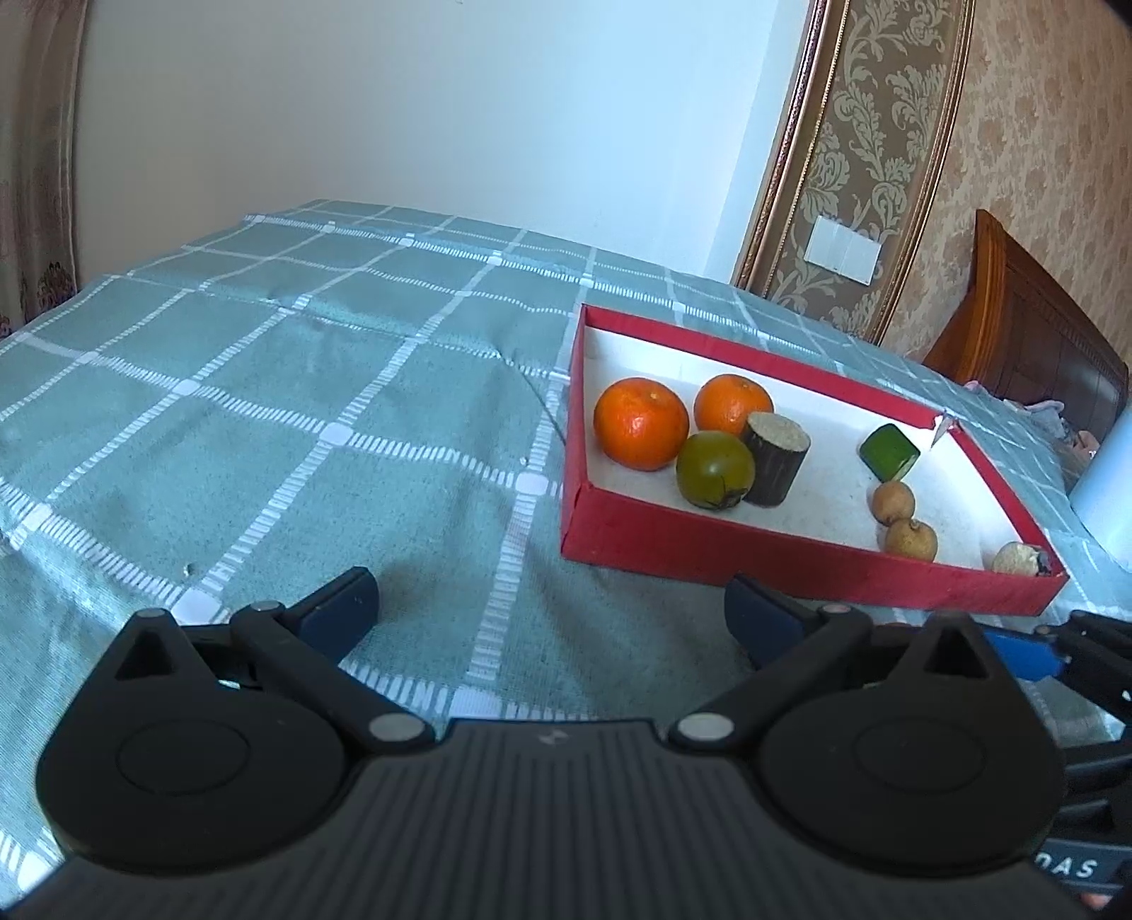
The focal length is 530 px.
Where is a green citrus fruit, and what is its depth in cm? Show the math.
Pixel: (713, 464)
Opposite edges: (676, 470), (755, 470)
Span in pixels = 755 - 676 = 79 px
Actual span ≈ 3.4 cm
Distance = focal length × actual span / span in pixels = 530 × 3.4 / 79 = 22.8 cm
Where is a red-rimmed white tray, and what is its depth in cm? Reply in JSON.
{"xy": [815, 548], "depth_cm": 17.3}
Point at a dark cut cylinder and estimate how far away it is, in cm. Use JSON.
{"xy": [776, 442], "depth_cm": 22.3}
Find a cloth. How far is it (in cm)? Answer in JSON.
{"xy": [324, 388], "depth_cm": 24.4}
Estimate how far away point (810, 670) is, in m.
0.071
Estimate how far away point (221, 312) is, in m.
0.284
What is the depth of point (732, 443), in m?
0.218
